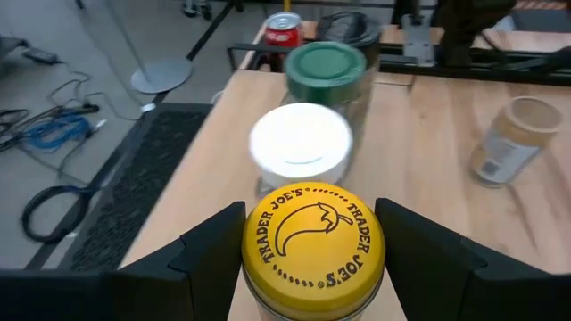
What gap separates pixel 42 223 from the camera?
129.1 centimetres

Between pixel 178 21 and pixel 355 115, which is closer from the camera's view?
pixel 355 115

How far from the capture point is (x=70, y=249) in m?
0.578

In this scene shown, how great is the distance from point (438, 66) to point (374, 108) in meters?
0.328

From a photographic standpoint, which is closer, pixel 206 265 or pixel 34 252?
pixel 206 265

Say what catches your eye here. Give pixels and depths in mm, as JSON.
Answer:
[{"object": "white-lidded jar", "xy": [299, 142], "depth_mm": 128}, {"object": "green-lidded jar", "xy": [326, 69], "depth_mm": 158}, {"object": "yellow-lidded jar", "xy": [312, 245], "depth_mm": 91}]

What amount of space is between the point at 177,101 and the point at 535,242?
1.767m

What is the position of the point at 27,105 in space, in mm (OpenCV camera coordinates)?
(-1655, -370, 1816)

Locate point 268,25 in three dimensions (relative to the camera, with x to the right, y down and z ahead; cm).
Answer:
(-3.2, -22.2, 46.2)

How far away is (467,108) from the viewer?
1.586ft

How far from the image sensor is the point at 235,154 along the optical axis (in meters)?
0.266

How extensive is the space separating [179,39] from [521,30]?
2.159m

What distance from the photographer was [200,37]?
219.8 cm

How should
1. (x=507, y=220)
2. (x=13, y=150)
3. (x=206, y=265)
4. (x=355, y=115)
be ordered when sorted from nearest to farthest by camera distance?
(x=206, y=265) → (x=355, y=115) → (x=507, y=220) → (x=13, y=150)

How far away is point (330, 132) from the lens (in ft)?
0.428

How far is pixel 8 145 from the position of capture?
1613mm

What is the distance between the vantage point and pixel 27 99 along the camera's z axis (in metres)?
1.855

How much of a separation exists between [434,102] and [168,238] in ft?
1.548
